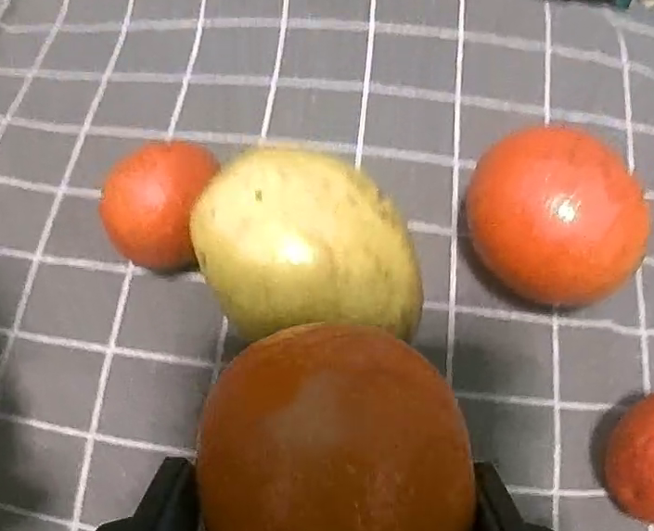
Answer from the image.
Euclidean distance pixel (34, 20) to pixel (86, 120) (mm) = 86
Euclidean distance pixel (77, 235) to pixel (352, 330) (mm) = 153
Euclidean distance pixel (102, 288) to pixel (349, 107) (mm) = 127
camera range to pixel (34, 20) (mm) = 261
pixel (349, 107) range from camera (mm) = 243
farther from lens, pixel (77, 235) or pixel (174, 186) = pixel (77, 235)
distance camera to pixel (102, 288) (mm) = 207
